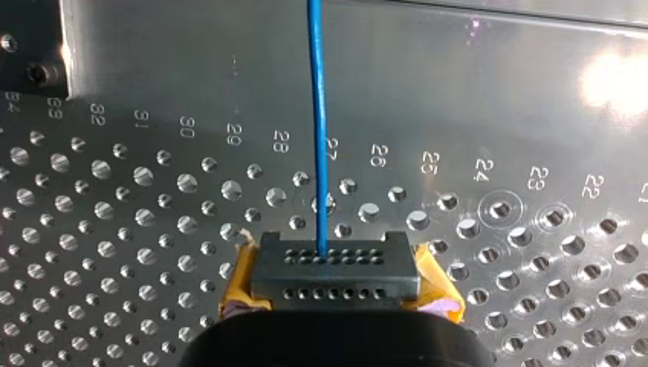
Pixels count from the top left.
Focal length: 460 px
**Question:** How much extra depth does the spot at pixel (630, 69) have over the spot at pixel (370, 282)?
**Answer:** 5.0 centimeters

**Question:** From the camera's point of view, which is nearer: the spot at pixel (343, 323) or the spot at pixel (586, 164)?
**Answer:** the spot at pixel (343, 323)

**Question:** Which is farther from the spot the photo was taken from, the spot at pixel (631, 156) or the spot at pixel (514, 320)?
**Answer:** the spot at pixel (514, 320)

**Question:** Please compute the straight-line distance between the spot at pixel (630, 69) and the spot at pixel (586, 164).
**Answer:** 3.5 centimeters

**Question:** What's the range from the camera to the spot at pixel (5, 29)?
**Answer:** 18.4 centimeters

